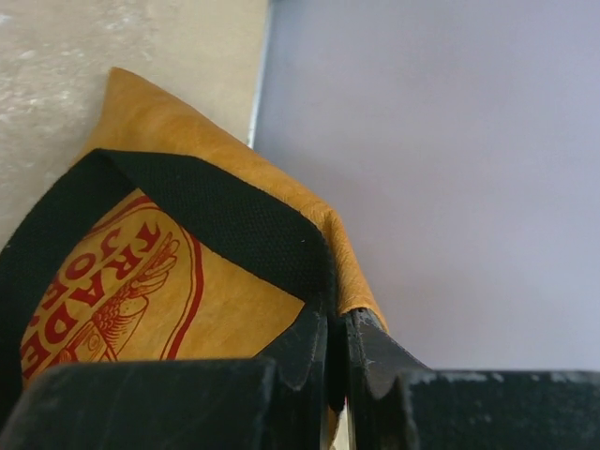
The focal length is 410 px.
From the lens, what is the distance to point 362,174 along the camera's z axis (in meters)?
0.372

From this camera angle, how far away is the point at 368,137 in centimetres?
36.7

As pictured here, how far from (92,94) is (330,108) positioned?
8.57 inches

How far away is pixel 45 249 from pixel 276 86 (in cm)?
29.6

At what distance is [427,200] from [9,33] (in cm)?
36.1

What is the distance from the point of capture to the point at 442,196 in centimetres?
30.8

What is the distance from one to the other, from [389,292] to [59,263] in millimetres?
242

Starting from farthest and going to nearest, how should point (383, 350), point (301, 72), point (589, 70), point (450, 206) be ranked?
1. point (301, 72)
2. point (450, 206)
3. point (589, 70)
4. point (383, 350)

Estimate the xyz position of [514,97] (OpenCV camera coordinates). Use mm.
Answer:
(150, -89, 269)

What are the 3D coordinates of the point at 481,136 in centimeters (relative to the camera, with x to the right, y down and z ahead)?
(13.3, -6.5, 28.6)

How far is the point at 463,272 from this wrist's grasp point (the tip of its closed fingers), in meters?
0.186

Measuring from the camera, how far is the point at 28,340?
0.252m

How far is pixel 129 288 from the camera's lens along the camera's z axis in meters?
0.232

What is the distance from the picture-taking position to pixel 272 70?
467 mm

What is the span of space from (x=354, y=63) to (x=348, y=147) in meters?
0.079

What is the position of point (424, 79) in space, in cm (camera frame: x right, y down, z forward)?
(10.0, -11.8, 32.0)

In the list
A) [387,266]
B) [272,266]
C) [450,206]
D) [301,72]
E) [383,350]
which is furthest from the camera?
[301,72]

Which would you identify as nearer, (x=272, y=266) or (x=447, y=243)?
(x=272, y=266)

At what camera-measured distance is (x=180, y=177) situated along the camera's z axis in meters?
0.208

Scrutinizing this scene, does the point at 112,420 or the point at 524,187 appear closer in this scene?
the point at 112,420

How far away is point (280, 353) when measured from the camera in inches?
3.39

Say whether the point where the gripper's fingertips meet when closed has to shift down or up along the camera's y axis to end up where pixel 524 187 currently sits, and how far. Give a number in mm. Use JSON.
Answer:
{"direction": "up", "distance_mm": 54}

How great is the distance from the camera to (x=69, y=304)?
0.816ft

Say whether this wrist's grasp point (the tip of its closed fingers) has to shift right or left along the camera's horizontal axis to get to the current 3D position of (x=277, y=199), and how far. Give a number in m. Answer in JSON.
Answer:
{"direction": "left", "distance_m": 0.024}

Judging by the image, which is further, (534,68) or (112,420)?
(534,68)

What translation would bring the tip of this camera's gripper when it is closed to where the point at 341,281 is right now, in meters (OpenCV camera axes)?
(-0.001, -0.010, -0.015)

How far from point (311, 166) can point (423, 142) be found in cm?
14.2
